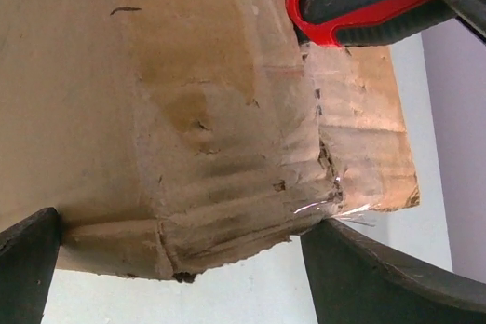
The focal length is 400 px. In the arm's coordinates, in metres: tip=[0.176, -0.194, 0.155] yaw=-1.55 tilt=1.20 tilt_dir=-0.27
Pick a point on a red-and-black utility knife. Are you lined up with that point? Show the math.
Red-and-black utility knife: pixel (357, 3)
Spot straight below the gripper: (179, 218)
Offset right in the image: about 0.013 m
Offset up in the image: about 0.057 m
Image right, in the arm's axes = (cos(yaw), sin(yaw)) = (cos(-1.55), sin(-1.55)) = (0.021, -1.000)
Image up, in the arm's axes = (-sin(yaw), cos(yaw)) = (1.000, 0.021)
Move = offset right * image right + offset up * image up = 0.013 * (0.021, -1.000) + 0.057 * (1.000, 0.021) = (0.057, -0.012) m
New position = tip + move = (0.176, -0.194) + (0.057, -0.012) = (0.233, -0.206) m
Distance to move = sqrt(0.057^2 + (-0.012)^2) = 0.058 m
Lined up (within 0.02 m)? 0.058 >= 0.02, so no
